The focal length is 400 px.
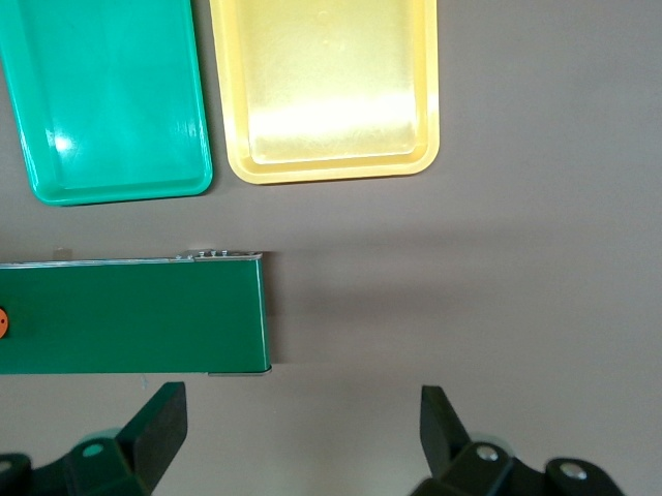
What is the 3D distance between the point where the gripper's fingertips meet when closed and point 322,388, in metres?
0.450

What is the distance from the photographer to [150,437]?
4.74 inches

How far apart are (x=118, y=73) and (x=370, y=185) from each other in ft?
1.189

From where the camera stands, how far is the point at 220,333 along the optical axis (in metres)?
0.512

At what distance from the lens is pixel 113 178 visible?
54.8cm

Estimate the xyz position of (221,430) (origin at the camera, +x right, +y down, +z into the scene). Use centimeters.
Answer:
(-17.3, 28.0, 61.6)

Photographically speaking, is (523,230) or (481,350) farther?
(481,350)

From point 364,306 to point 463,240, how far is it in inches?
6.38

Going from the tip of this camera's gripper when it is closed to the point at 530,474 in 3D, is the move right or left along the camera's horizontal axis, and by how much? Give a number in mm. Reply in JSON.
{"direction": "right", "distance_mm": 62}

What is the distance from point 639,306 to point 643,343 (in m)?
0.055

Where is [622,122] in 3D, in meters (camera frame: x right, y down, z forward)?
(0.359, -0.159, 0.493)

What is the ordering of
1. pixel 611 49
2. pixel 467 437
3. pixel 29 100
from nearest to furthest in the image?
1. pixel 467 437
2. pixel 611 49
3. pixel 29 100

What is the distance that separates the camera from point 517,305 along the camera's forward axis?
547 mm

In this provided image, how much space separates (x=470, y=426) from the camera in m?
0.587

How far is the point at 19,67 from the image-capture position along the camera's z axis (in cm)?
51.6

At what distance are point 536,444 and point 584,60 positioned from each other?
0.530m

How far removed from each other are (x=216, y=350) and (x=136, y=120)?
0.325 meters

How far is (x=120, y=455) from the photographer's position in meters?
0.107

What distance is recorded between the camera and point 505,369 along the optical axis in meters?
0.566

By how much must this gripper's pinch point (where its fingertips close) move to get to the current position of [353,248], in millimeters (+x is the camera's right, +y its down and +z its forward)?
(37, -61, 382)

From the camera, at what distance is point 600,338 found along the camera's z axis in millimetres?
549

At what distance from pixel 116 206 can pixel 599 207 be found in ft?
2.132

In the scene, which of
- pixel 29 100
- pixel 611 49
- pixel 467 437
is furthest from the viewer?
pixel 29 100

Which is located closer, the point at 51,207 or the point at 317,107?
the point at 317,107

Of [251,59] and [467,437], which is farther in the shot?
[251,59]

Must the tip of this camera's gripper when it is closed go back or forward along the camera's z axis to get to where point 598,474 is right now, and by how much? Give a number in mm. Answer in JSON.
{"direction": "back", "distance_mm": 70}

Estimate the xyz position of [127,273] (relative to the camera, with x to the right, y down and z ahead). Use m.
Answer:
(-0.260, 0.030, 0.503)
